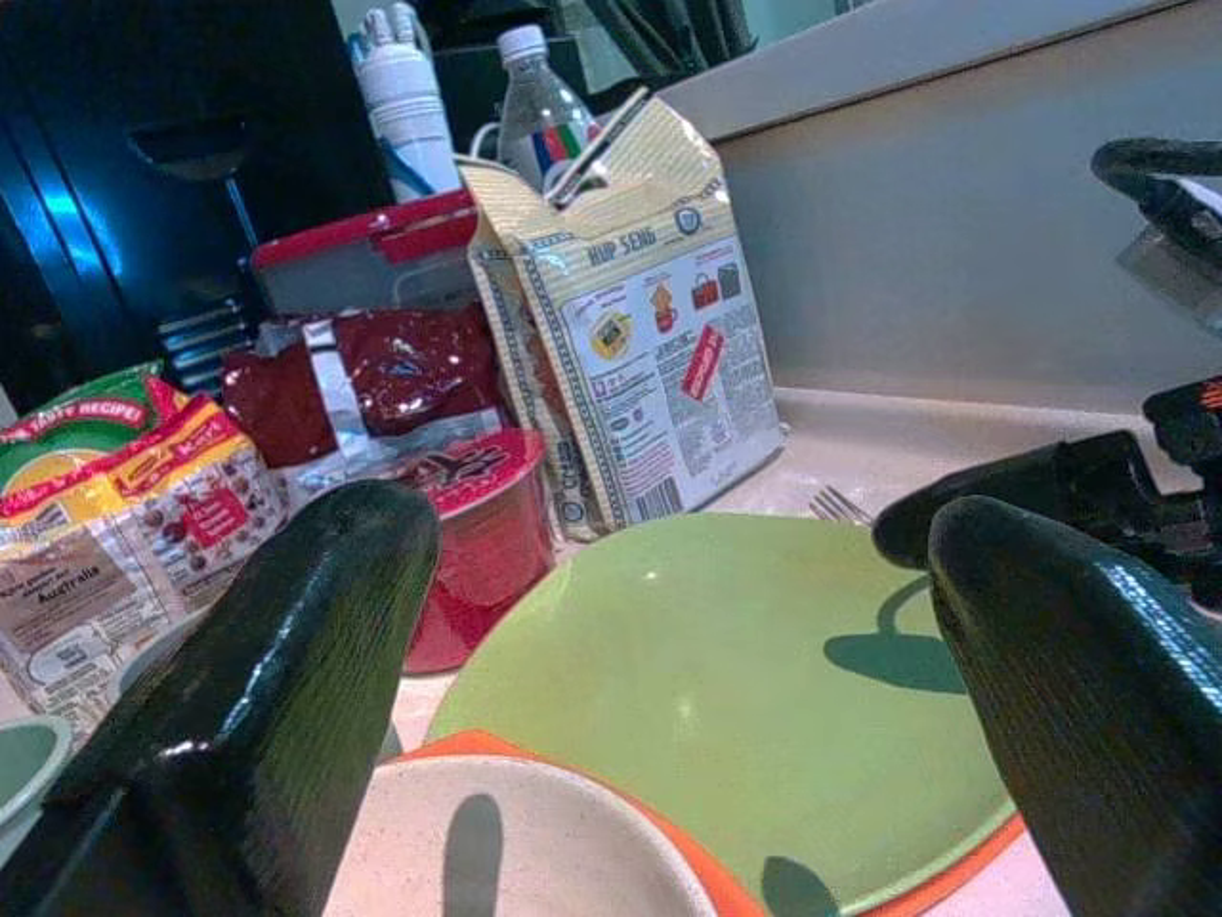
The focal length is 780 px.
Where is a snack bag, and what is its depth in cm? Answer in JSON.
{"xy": [631, 268], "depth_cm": 41.2}
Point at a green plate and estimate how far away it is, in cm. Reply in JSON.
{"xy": [739, 669], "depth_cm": 30.4}
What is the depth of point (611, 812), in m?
0.171
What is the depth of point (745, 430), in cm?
47.8
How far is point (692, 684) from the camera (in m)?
0.305
